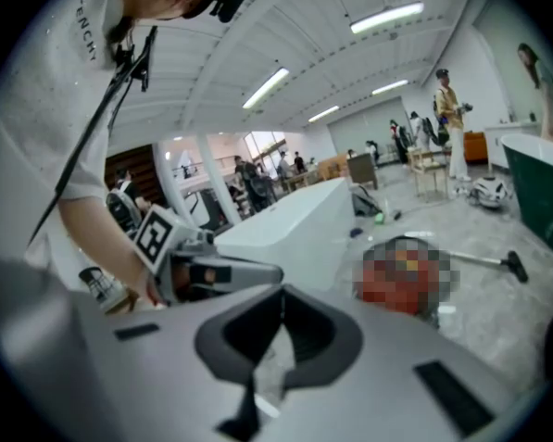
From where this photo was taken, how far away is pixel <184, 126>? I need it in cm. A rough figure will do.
237 centimeters
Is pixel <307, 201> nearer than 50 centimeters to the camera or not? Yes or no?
No
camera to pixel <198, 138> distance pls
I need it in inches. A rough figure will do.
110 inches
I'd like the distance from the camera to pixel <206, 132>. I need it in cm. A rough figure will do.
295 centimeters
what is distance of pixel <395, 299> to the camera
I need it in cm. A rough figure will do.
26 centimeters
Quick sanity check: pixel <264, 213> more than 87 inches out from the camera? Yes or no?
No
